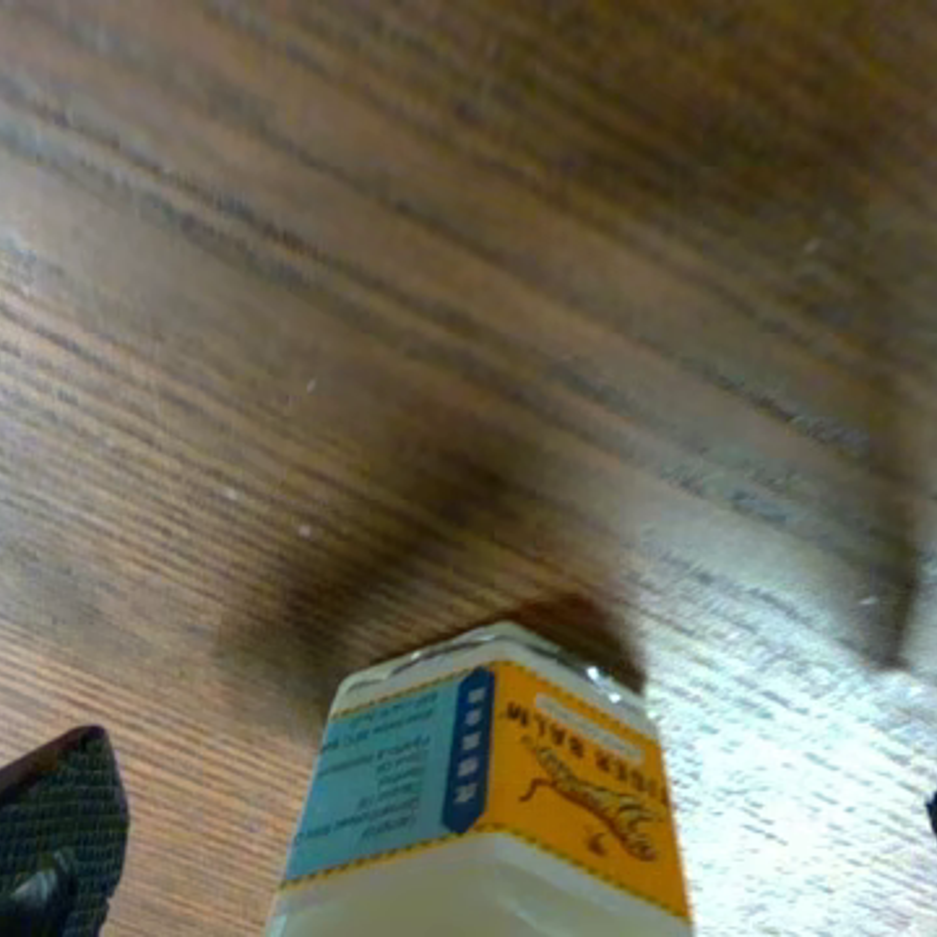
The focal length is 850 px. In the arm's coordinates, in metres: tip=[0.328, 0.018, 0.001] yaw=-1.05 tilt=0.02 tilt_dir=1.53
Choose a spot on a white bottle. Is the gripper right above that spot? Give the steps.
White bottle: pixel (488, 823)
Going straight down, the gripper lands at: (532, 696)
Error right in the picture: about -0.003 m
Error up in the picture: about 0.012 m (measured parallel to the ground, though from here the point appears below the landing spot)
Picture right, in the arm's axes = (cos(yaw), sin(yaw)) = (cos(-1.05), sin(-1.05)) = (0.498, -0.867)
Picture up, in the arm's axes = (-sin(yaw), cos(yaw)) = (0.867, 0.498)
Move = error right * picture right + error up * picture up = -0.003 * (0.498, -0.867) + 0.012 * (0.867, 0.498) = (0.009, 0.009) m
New position = tip + move = (0.328, 0.018) + (0.009, 0.009) = (0.337, 0.027) m
Distance to move = sqrt(0.009^2 + 0.009^2) = 0.013 m
Lined up (within 0.02 m)? 0.013 < 0.02, so yes
